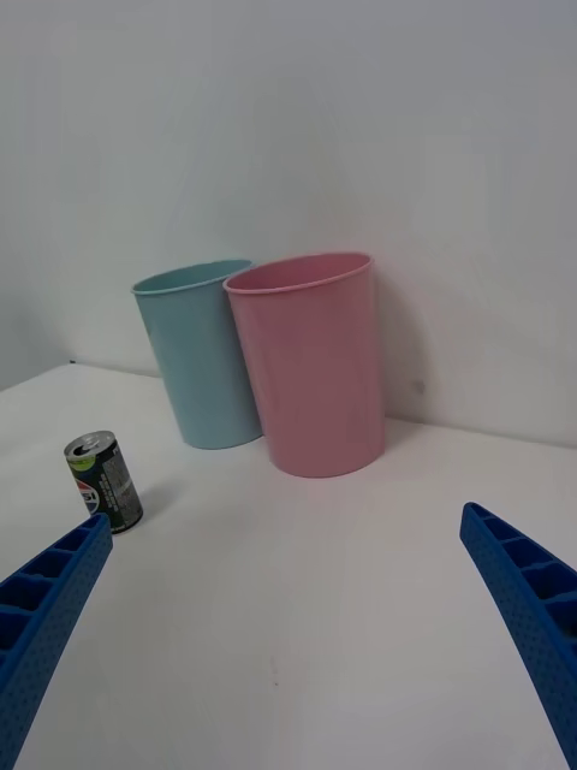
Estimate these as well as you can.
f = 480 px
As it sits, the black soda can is one hundred two millimetres tall.
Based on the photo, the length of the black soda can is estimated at one hundred eleven millimetres.
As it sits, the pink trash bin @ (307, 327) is two hundred twenty millimetres tall.
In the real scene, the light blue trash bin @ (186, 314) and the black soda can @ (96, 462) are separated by one hundred ninety-six millimetres, point to point.
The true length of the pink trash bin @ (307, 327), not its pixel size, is two hundred sixty-three millimetres.
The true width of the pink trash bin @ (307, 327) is one hundred forty-three millimetres.
